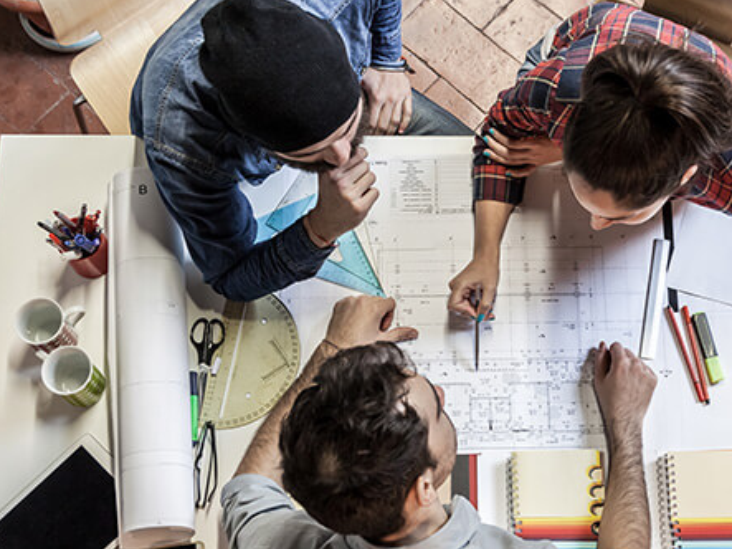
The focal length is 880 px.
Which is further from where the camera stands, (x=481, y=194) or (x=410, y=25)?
(x=410, y=25)

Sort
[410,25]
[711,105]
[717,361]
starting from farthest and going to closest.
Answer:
[410,25] > [717,361] > [711,105]

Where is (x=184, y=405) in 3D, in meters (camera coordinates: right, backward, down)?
(-0.35, -1.73, 0.25)

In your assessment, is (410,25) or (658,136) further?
(410,25)

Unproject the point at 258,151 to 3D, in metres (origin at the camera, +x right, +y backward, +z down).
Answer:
(-0.21, -1.80, -0.24)

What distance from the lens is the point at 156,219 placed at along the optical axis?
1795 mm

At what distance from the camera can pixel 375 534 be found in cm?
128

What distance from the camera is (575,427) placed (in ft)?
5.72

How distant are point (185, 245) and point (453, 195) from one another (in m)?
0.57

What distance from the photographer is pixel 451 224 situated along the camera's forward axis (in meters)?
1.91

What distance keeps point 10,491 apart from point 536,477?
1027 mm

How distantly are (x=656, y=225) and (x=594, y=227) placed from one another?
15cm

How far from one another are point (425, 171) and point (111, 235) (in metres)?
0.66

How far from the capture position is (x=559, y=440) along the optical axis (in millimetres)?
1743

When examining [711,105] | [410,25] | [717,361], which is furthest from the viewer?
[410,25]

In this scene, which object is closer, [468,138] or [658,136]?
[658,136]

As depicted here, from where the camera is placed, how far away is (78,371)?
1.82m

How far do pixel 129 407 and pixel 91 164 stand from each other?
0.59m

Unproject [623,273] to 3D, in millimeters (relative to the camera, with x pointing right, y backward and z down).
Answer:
(547, -1831, -2)

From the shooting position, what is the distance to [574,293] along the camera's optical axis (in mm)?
1828

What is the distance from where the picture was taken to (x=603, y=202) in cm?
160

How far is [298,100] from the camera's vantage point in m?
1.50

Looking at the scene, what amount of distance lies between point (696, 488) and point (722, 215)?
0.59 meters
